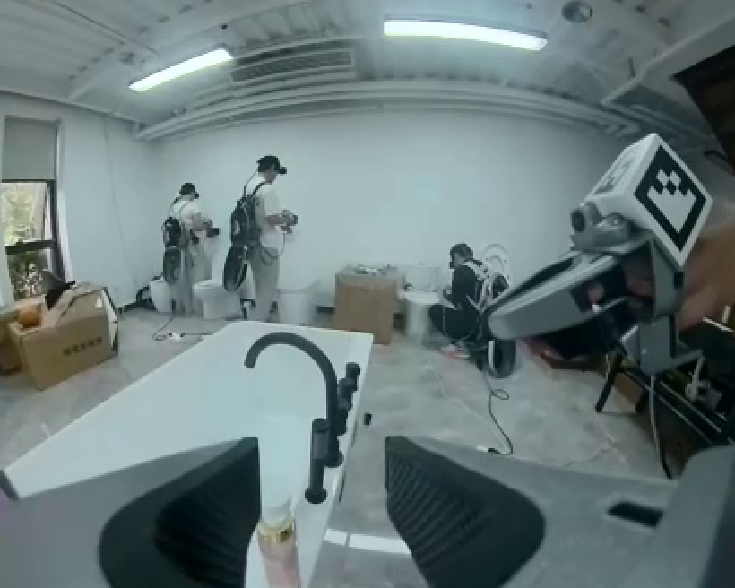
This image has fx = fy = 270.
**Question:** For the surface at (336,133) and the surface at (432,92), whose distance to the camera is larger?
**Answer:** When the surface at (336,133) and the surface at (432,92) are compared by camera distance, the farther is the surface at (336,133).

**Question:** How much farther from the camera is the surface at (355,180) than the surface at (481,92)?
**Answer:** The distance from the camera to the surface at (355,180) exceeds that to the surface at (481,92) by 2.4 feet.

**Question:** Checking: how far is the surface at (117,121) from the surface at (432,92)?
**Answer:** From the surface at (117,121) to the surface at (432,92) it is 13.6 feet.

**Question:** Quick one: depth of the surface at (201,244)?
**Answer:** The surface at (201,244) appears at a camera distance of 10.2 feet.

**Question:** the camera and the surface at (117,121) less than 5 feet apart? True or false?
**Answer:** False

**Question:** Can you estimate how far the surface at (201,244) is from the surface at (481,92)?
**Answer:** Measured in 3D, the distance from the surface at (481,92) to the surface at (201,244) is 12.3 feet.

**Question:** Let me know the depth of the surface at (228,226).
**Answer:** Along the camera's viewing axis, the surface at (228,226) is 11.3 feet out.

**Question:** How far do you reckon the surface at (355,180) is from the surface at (336,133)?
**Answer:** The surface at (336,133) lies at a distance from the surface at (355,180) of about 2.1 feet.

